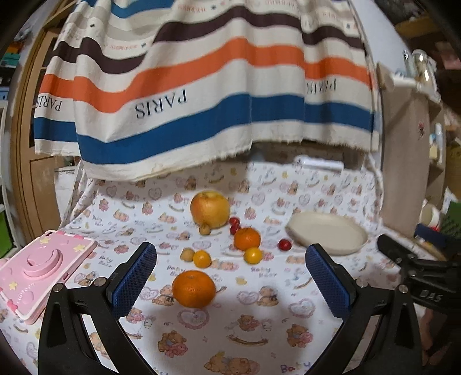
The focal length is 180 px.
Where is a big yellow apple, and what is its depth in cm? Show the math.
Position in the image: (210, 209)
Endpoints: (200, 192), (219, 227)
Size in the image = √((219 - 200)² + (227 - 192)²) = 40 px
Actual size ≈ 8.8 cm
Depth = focal length · actual size / size in the image = 180 · 8.8 / 40 = 39.6 cm
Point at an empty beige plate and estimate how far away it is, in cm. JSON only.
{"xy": [328, 233], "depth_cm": 36.0}
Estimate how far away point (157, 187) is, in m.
0.423
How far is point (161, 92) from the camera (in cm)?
33.1
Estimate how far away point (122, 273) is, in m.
0.068
